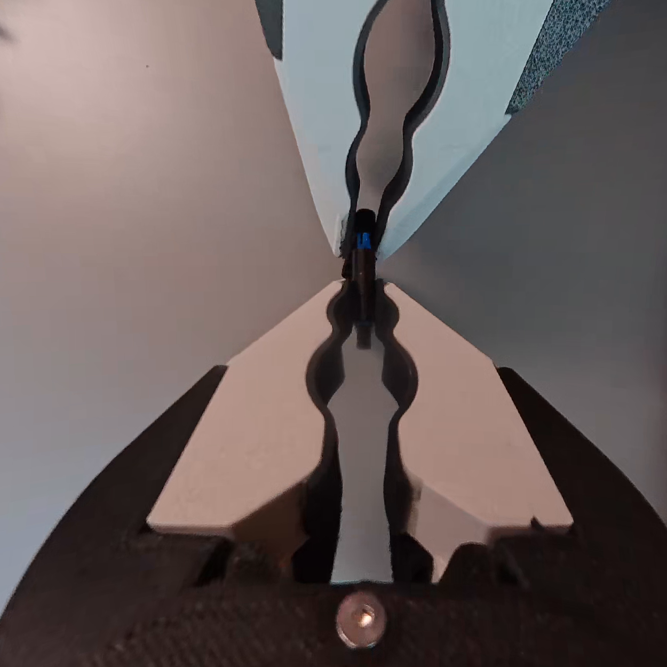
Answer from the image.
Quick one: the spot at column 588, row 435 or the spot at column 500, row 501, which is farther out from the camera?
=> the spot at column 588, row 435
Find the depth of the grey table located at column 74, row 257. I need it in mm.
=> 179mm
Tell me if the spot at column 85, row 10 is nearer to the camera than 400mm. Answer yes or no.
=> yes
